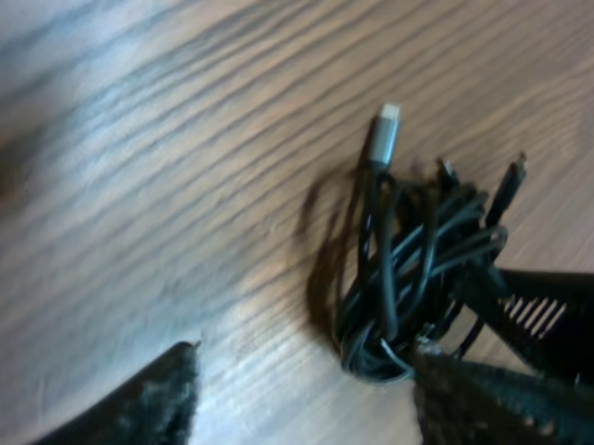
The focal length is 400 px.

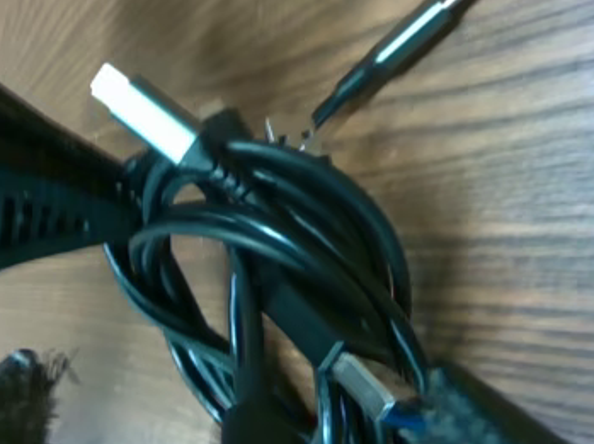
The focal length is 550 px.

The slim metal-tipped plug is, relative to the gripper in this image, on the left.
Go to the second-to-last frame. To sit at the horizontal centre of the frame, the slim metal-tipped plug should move left.
